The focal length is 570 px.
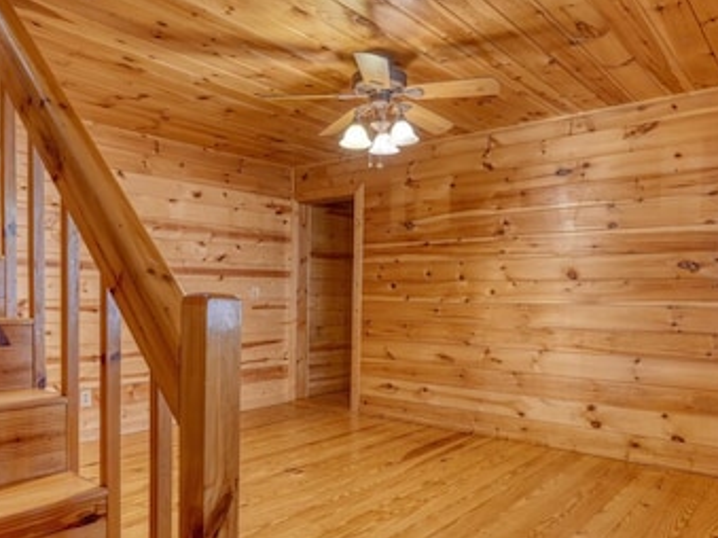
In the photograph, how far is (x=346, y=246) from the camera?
630 cm

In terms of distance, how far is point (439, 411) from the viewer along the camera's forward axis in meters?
4.48

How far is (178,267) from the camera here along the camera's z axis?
458 centimetres

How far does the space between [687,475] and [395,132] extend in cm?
262

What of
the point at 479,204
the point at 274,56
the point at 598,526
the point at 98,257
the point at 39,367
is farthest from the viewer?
the point at 479,204

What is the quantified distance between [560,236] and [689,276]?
0.85 m

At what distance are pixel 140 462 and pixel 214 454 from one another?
2.94 metres

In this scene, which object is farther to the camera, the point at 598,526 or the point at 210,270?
the point at 210,270

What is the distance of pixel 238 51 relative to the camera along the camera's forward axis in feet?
9.75

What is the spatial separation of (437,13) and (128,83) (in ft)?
6.28

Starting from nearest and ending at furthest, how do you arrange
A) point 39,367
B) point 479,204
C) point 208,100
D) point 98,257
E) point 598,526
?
point 98,257, point 39,367, point 598,526, point 208,100, point 479,204

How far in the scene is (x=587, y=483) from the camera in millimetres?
3118

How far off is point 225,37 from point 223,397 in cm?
231

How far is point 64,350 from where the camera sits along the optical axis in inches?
55.8

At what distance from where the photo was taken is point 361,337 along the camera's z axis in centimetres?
503

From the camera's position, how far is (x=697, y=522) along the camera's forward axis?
8.47ft

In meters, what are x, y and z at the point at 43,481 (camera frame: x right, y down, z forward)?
(-0.78, 0.53, 1.41)

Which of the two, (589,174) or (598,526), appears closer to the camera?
(598,526)

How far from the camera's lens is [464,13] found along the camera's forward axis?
2.55 meters

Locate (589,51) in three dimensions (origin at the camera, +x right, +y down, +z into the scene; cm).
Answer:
(116, -108, 291)

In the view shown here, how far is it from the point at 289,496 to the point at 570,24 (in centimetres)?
265

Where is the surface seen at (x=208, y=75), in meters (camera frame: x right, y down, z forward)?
(-0.84, -1.07, 3.30)

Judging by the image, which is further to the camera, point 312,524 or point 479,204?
point 479,204
